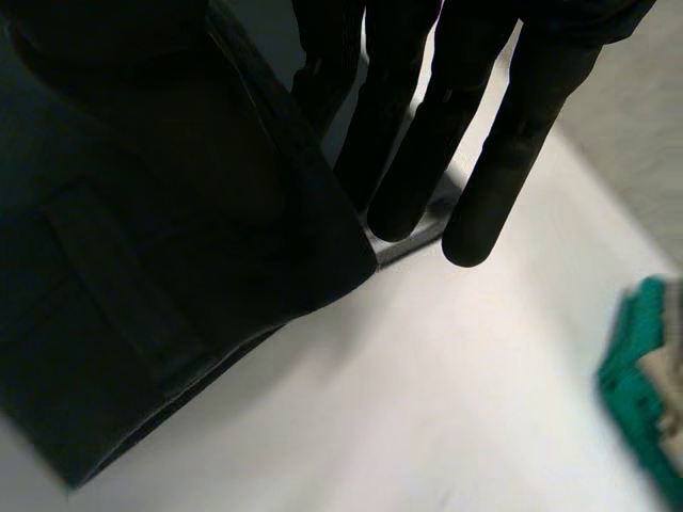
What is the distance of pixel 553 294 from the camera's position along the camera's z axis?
13.74 inches

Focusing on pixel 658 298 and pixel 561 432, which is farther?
pixel 658 298

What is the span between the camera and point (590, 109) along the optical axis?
23.69 inches

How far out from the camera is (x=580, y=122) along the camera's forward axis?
0.616 meters

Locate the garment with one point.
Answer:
(140,268)

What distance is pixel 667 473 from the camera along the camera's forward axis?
27.7 centimetres

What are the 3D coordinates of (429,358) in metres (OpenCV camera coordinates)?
(0.051, 0.059, 0.233)

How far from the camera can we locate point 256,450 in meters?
0.160

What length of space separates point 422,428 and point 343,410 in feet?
0.150

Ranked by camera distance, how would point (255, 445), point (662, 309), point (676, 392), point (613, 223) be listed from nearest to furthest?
point (255, 445)
point (676, 392)
point (662, 309)
point (613, 223)

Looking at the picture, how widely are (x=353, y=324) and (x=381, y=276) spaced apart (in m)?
0.042

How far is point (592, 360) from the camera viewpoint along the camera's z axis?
1.080ft

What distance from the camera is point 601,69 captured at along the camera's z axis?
1.894ft

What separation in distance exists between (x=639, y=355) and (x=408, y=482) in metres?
0.213

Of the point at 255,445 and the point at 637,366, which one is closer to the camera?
the point at 255,445

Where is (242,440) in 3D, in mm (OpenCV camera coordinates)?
(-36, 71, 159)

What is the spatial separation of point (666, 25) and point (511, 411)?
56.1 centimetres

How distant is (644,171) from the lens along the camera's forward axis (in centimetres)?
59.0
